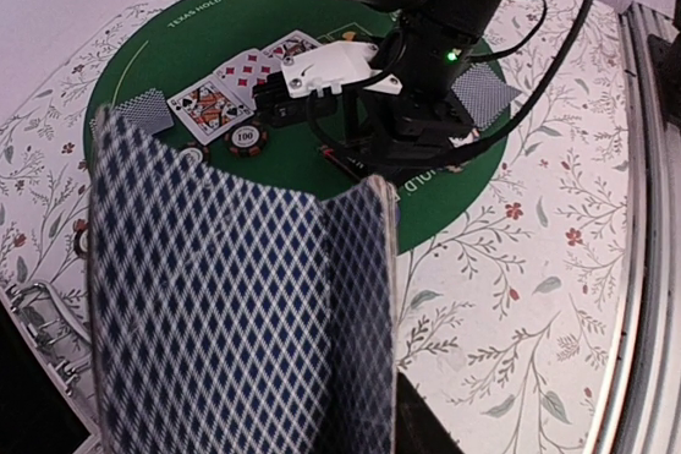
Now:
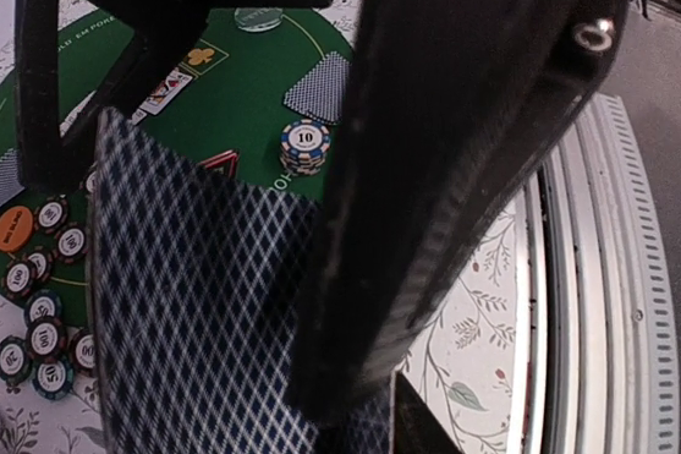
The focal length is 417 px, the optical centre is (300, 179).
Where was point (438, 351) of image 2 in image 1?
[541, 359]
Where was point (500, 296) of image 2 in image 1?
[601, 321]
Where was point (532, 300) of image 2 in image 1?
[623, 333]
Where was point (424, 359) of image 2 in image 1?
[528, 364]
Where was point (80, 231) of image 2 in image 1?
hidden
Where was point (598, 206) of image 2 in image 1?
out of view
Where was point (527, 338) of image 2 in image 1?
[613, 366]
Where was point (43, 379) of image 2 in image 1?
hidden
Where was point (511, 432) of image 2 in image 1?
[586, 449]
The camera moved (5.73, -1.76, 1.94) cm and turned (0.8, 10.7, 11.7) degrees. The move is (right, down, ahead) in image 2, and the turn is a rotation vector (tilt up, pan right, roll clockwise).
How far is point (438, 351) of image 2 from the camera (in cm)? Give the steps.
Match in image 1: (541, 359)
Lens distortion: too large to triangulate
Depth by eye ≈ 27.2 cm
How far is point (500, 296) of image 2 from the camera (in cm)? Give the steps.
Match in image 1: (601, 321)
Lens distortion: too large to triangulate
Depth by eye ≈ 29.1 cm
